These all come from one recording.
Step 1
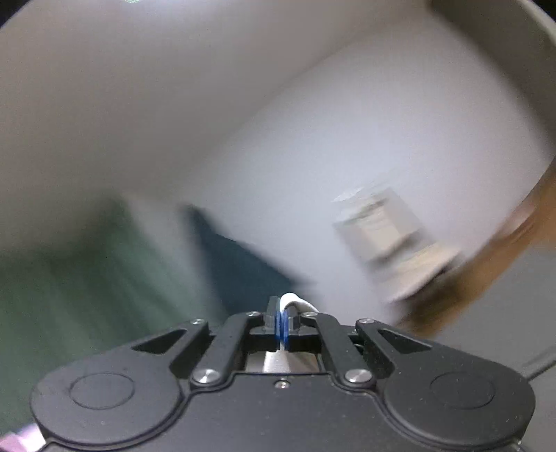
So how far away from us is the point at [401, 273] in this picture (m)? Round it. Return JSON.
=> {"result_m": 1.5}
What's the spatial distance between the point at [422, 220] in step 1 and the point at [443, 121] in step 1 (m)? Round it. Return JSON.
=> {"result_m": 0.9}
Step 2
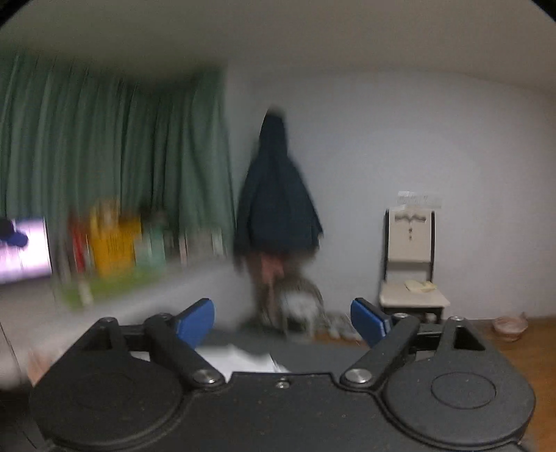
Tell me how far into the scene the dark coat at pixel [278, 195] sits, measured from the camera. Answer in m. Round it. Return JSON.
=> {"result_m": 1.7}
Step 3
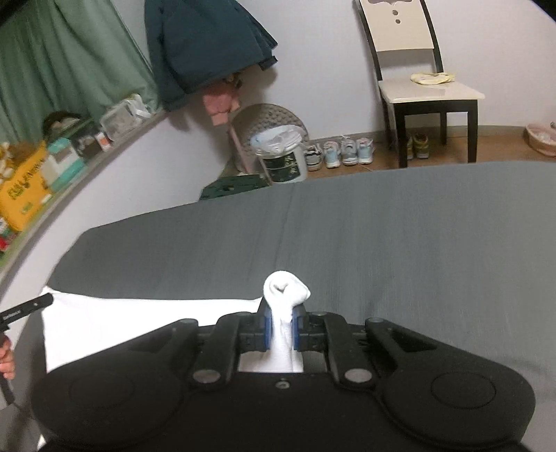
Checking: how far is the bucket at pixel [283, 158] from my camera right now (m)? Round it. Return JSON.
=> {"result_m": 1.2}
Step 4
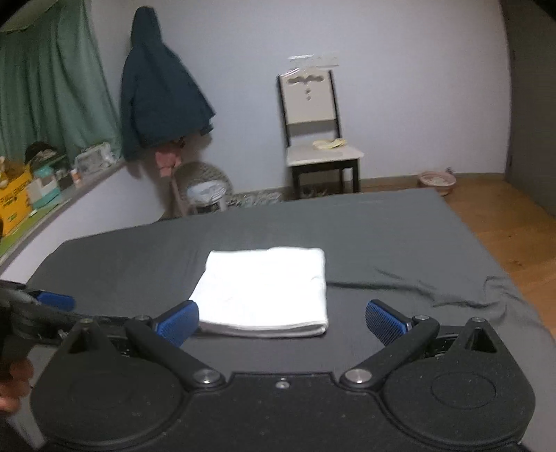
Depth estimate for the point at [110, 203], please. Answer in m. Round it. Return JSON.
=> {"result_m": 1.2}
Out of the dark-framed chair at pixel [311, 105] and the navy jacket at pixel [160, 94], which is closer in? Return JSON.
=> {"result": "navy jacket"}
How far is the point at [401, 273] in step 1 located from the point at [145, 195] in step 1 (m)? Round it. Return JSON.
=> {"result_m": 2.0}
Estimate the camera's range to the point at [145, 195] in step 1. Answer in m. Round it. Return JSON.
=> {"result_m": 1.9}
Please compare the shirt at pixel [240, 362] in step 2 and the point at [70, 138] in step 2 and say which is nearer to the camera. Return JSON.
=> {"result": "shirt at pixel [240, 362] in step 2"}
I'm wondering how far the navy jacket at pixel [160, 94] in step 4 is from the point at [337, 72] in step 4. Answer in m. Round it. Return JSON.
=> {"result_m": 1.2}
